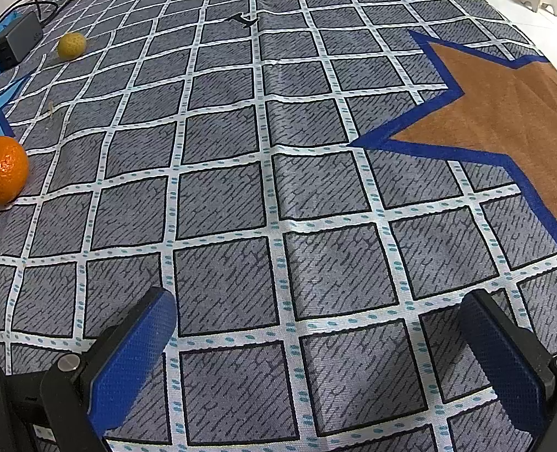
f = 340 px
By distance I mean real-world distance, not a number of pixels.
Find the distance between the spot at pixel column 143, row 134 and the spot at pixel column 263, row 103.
The vector from the spot at pixel column 143, row 134 to the spot at pixel column 263, row 103 has a length of 0.066 meters.

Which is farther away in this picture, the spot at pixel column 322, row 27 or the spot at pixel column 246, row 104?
In terms of distance to the camera, between the spot at pixel column 322, row 27 and the spot at pixel column 246, row 104 the larger belongs to the spot at pixel column 322, row 27.

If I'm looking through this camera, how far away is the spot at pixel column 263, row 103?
From the viewpoint of this photo, the spot at pixel column 263, row 103 is 0.168 meters away.

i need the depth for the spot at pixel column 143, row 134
Seen from the camera, the spot at pixel column 143, row 134 lies at a depth of 0.166 meters.

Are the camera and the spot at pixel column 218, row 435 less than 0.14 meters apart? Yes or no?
yes

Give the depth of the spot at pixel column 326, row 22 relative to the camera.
The distance between the lens and the spot at pixel column 326, row 22 is 0.215 meters.

